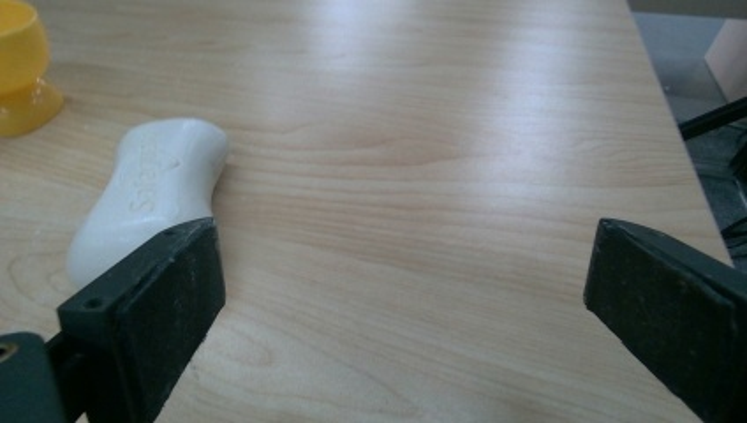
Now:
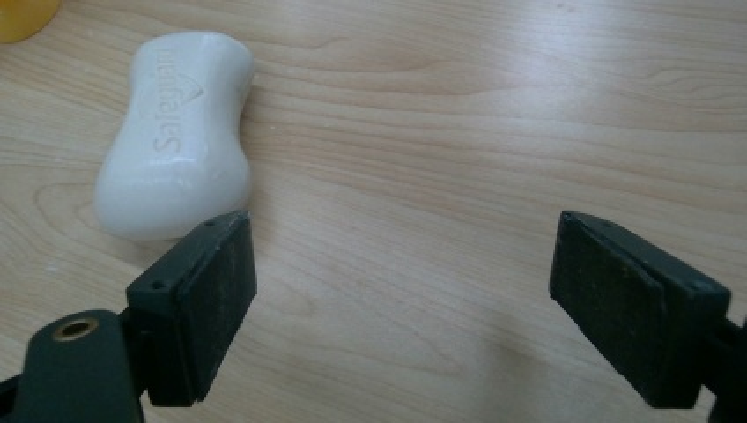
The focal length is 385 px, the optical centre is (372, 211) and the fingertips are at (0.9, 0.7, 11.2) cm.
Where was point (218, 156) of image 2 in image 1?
[188, 215]
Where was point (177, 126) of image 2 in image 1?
[152, 191]
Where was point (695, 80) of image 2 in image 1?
[611, 147]
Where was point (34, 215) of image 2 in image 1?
[5, 284]
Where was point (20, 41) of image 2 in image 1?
[21, 136]
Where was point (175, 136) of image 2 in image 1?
[149, 199]
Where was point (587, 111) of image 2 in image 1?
[523, 174]
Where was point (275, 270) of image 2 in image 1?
[238, 323]
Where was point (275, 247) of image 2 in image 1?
[238, 302]
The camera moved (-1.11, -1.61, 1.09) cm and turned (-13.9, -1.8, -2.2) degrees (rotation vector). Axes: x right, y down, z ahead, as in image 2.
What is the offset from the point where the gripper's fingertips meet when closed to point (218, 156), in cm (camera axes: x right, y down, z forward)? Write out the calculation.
Same point in image 1: (188, 215)
Lens distortion: small
Corrected for the turn = (188, 215) rotated by (13.9, 1.8, 2.2) degrees = (199, 114)
Parallax in y = 114 - 156 = -42 px
Pixels from centre = 114 - 211 = -97 px
Depth = (focal length * move down - pixels from centre * move ahead) / parallax = (385 * (-1.61) - (-97) * 1.09) / (-42) = (-619.85 - (-105.73)) / (-42) = -514.12 / (-42) = 12.2 cm
Right of the camera = (x - centre x) * depth / focal length = (218 - 372) * 12.2 / 385 = -4.9 cm
Down from the camera = (y - centre y) * depth / focal length = (156 - 211) * 12.2 / 385 = -1.7 cm
From the fingertips = (right, down, depth) - fingertips = (-4.9, -1.7, 12.2) - (0.9, 0.7, 11.2) = (-5.8, -2.4, 1.0) cm
Would closing now pinch that exact spot? no
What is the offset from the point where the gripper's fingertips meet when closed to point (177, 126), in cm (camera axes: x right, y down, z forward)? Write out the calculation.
Same point in image 1: (152, 191)
Lens distortion: small
Corrected for the turn = (152, 191) rotated by (13.9, 1.8, 2.2) degrees = (161, 87)
Parallax in y = 87 - 126 = -39 px
Pixels from centre = 87 - 211 = -124 px
Depth = (focal length * move down - pixels from centre * move ahead) / parallax = (385 * (-1.61) - (-124) * 1.09) / (-39) = (-619.85 - (-135.16)) / (-39) = -484.69 / (-39) = 12.4 cm
Right of the camera = (x - centre x) * depth / focal length = (177 - 372) * 12.4 / 385 = -6.3 cm
Down from the camera = (y - centre y) * depth / focal length = (126 - 211) * 12.4 / 385 = -2.7 cm
From the fingertips = (right, down, depth) - fingertips = (-6.3, -2.7, 12.4) - (0.9, 0.7, 11.2) = (-7.2, -3.4, 1.2) cm
Would closing now pinch that exact spot? no
